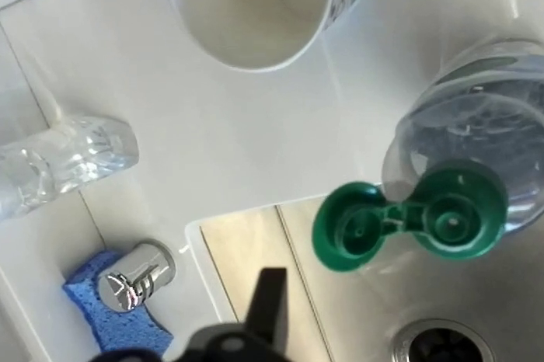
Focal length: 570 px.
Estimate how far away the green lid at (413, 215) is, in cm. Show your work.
True size ≈ 5.8 cm
Endpoints: (313, 225), (506, 206)
Size in pixels = sqrt((506 - 313)^2 + (225 - 206)^2) = 194 px
Distance from the camera = focal length * true size / size in pixels = 570 * 5.8 / 194 = 17.0 cm
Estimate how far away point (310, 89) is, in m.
0.403
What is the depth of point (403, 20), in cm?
36.4
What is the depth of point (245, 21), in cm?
32.9
